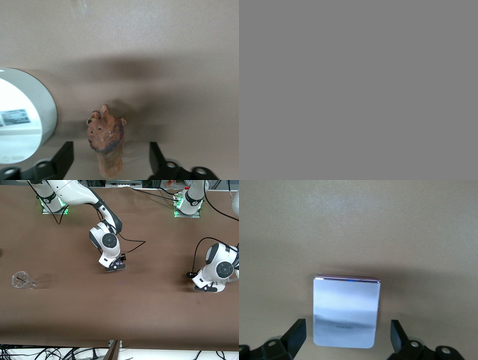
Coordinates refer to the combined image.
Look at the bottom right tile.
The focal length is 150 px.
range to the phone located at (346,311)	16 cm
farther from lens, point (376,308) or point (343,353)	Point (343,353)
point (420,187) distance to camera	15 cm
far object point (381,314) vs point (327,284)	Point (381,314)
line length the phone located at (346,311) to point (376,308)	3 cm
point (258,306) camera range	18 cm
point (346,325) camera distance	16 cm
